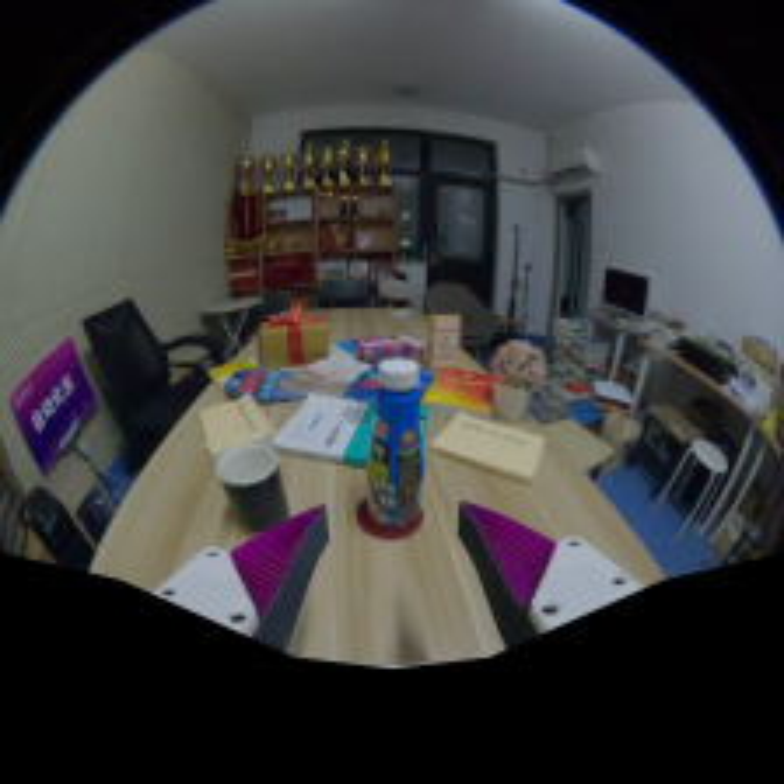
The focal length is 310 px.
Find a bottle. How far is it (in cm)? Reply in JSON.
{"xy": [397, 439], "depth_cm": 30.6}
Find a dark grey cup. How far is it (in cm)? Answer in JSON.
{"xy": [253, 484], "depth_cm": 31.3}
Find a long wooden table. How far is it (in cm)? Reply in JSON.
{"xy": [386, 596], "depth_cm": 28.0}
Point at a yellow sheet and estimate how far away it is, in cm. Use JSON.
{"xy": [491, 446], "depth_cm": 51.1}
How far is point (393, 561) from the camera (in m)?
0.33
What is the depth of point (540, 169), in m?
2.96
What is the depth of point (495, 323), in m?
2.80
